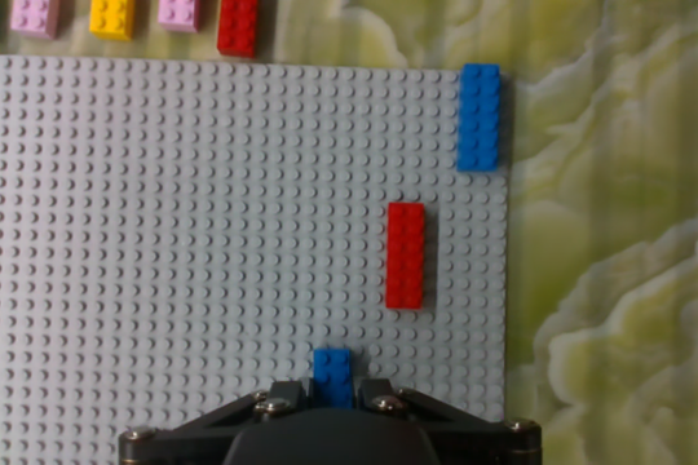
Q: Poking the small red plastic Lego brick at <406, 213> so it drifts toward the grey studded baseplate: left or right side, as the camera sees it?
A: right
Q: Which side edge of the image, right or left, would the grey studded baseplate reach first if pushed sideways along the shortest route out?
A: left
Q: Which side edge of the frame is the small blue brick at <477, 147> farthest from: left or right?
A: left
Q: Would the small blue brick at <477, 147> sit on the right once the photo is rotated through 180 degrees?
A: no
